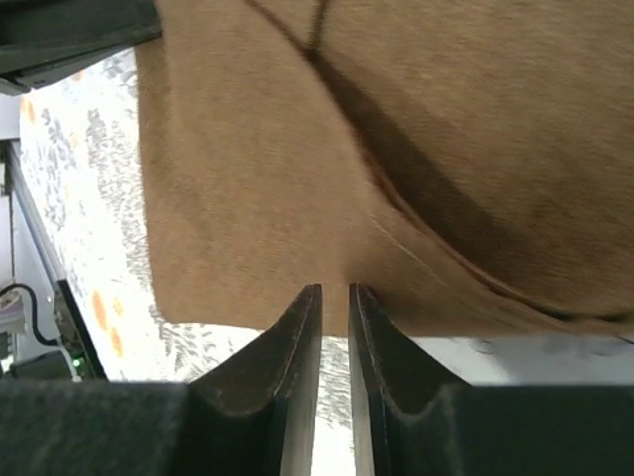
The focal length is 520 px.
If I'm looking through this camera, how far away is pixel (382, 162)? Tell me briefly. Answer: Roughly 16.0 centimetres from the viewpoint.
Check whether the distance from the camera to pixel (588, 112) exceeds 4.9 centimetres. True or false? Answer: true
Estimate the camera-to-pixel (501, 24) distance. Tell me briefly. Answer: 12.2 centimetres from the camera.
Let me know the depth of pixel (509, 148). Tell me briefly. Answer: Close to 12.6 centimetres.
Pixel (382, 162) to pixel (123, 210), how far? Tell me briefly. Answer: Close to 25.3 centimetres.
